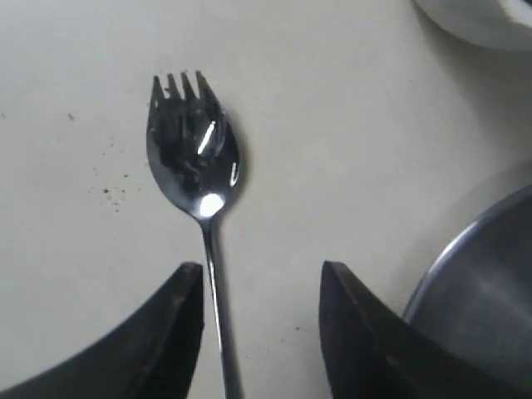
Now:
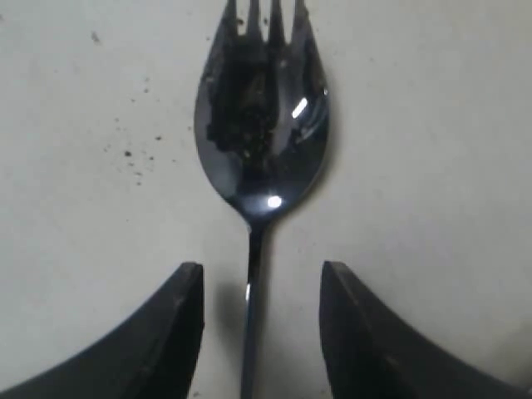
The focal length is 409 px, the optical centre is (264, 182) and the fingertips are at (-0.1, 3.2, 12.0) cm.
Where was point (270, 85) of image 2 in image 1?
[193, 125]
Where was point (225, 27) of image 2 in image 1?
[156, 96]
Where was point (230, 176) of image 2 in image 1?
[181, 192]
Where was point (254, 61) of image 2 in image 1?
[180, 113]
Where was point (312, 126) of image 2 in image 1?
[225, 147]
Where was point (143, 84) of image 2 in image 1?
[109, 141]
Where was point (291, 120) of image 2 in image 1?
[212, 145]
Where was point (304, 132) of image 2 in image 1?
[222, 152]
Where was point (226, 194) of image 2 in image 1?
[180, 205]
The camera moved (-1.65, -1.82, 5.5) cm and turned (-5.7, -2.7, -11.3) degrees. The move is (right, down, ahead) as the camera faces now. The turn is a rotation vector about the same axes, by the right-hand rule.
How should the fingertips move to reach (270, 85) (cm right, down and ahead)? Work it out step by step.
In image 1: (193, 125)
Lens distortion: small
With the camera's turn undone = (193, 125) rotated by (5.7, 2.7, 11.3) degrees = (228, 72)
Disparity in x = 228 - 270 = -42 px
Pixels from centre = 228 - 264 = -36 px
Depth = (focal length · move right - pixels from centre · move ahead) / disparity = (409 · (-1.65) - (-36) · 5.5) / (-42) = (-674.85 - (-198)) / (-42) = -476.85 / (-42) = 11.4 cm
Right of the camera = (x - centre x) · depth / focal length = (270 - 264) · 11.4 / 409 = 0.2 cm
Down from the camera = (y - centre y) · depth / focal length = (85 - 182) · 11.4 / 409 = -2.7 cm
From the fingertips = (right, down, depth) - fingertips = (0.2, -2.7, 11.4) - (-0.1, 3.2, 12.0) = (0.3, -5.9, -0.6) cm
Between the fingers? no
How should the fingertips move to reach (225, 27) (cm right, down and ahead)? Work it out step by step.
In image 1: (156, 96)
Lens distortion: small
With the camera's turn undone = (156, 96) rotated by (5.7, 2.7, 11.3) degrees = (197, 36)
Disparity in x = 197 - 225 = -28 px
Pixels from centre = 197 - 264 = -67 px
Depth = (focal length · move right - pixels from centre · move ahead) / disparity = (409 · (-1.65) - (-67) · 5.5) / (-28) = (-674.85 - (-368.5)) / (-28) = -306.35 / (-28) = 10.9 cm
Right of the camera = (x - centre x) · depth / focal length = (225 - 264) · 10.9 / 409 = -1.0 cm
Down from the camera = (y - centre y) · depth / focal length = (27 - 182) · 10.9 / 409 = -4.1 cm
From the fingertips = (right, down, depth) - fingertips = (-1.0, -4.1, 10.9) - (-0.1, 3.2, 12.0) = (-0.9, -7.3, -1.1) cm
Between the fingers? no
